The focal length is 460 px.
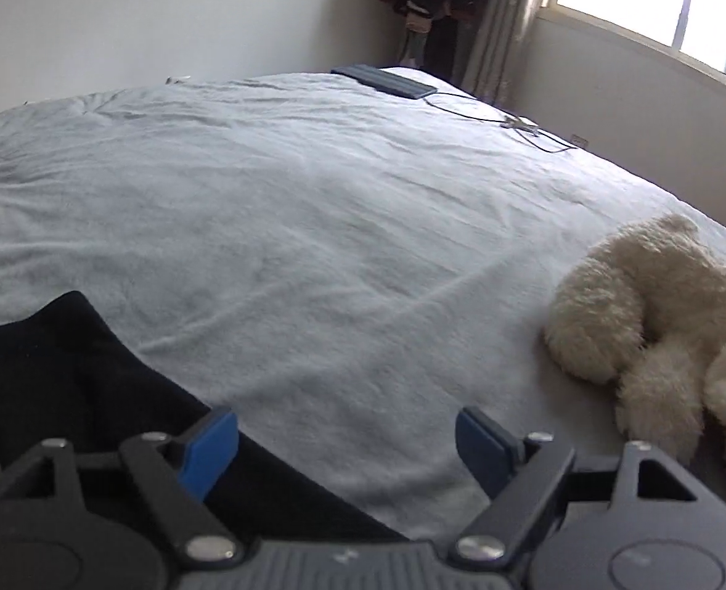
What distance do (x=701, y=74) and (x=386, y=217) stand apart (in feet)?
6.88

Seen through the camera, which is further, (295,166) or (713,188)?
(713,188)

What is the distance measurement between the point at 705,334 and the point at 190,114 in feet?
2.22

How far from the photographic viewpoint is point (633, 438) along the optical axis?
238 millimetres

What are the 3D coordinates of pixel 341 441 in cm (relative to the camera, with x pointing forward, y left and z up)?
(21.0, 1.0, -6.9)

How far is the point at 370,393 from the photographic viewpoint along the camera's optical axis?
23.9 cm

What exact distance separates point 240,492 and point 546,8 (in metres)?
2.43

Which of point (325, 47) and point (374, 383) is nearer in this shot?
point (374, 383)

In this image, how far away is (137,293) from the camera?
26.9 centimetres

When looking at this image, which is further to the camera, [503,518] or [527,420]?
[527,420]

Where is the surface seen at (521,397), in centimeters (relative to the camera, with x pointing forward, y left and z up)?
(26.2, -9.6, -6.1)

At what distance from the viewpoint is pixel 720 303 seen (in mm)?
262

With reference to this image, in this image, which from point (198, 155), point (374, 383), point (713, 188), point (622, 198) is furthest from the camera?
point (713, 188)

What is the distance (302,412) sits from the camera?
21.9cm

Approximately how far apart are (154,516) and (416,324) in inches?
9.54

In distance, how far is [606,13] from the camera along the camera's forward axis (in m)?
1.72

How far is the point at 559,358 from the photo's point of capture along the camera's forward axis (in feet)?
0.98

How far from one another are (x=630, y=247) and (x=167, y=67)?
151.5cm

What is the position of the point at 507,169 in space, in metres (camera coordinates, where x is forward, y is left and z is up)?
(0.694, -0.231, 0.200)

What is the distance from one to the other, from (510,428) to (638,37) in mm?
2275

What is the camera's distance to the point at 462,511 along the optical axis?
190 mm

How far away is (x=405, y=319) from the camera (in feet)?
0.98

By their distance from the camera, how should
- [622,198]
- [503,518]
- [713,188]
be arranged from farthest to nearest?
[713,188], [622,198], [503,518]
